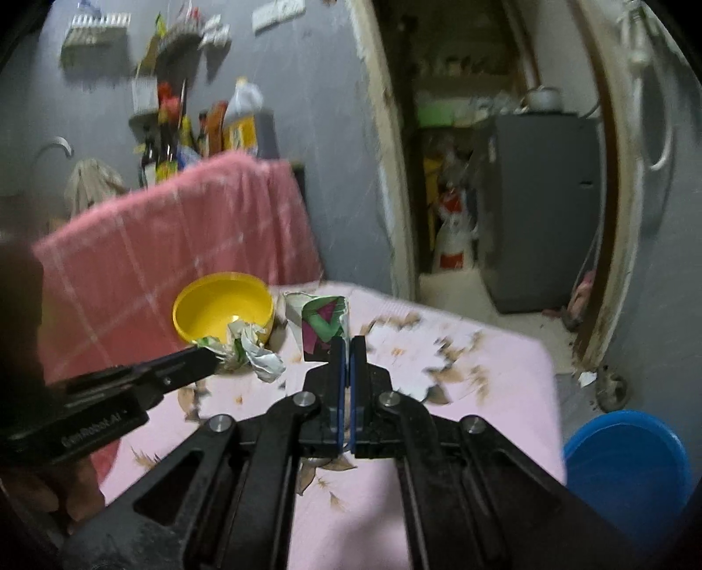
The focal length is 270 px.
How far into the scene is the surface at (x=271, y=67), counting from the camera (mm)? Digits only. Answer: 563
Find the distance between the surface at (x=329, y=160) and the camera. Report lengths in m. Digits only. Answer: 0.651
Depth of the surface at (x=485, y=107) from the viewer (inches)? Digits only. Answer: 55.0
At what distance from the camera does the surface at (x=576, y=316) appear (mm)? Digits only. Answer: 805
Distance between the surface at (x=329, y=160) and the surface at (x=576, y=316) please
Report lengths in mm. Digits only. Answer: 1113
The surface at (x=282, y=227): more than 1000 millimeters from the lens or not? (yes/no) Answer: no
